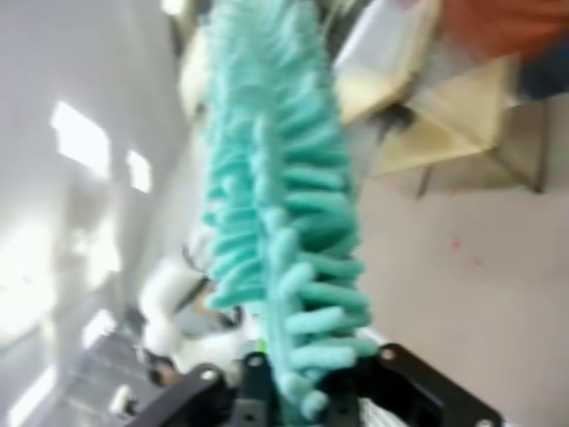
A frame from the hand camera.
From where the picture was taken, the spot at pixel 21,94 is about 1262 mm away.
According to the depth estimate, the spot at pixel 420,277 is 707 mm from the camera.
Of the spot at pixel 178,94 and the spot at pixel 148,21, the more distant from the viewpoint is the spot at pixel 178,94.
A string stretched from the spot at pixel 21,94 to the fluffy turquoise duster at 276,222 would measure 2019 mm.
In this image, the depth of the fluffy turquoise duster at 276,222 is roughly 108 mm.
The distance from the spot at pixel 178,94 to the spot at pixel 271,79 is 4671 mm.
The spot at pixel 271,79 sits 124 mm from the camera.
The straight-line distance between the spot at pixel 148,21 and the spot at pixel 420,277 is 3001 mm.
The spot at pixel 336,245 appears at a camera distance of 115 mm.
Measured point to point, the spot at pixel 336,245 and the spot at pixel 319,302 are 23 mm apart.
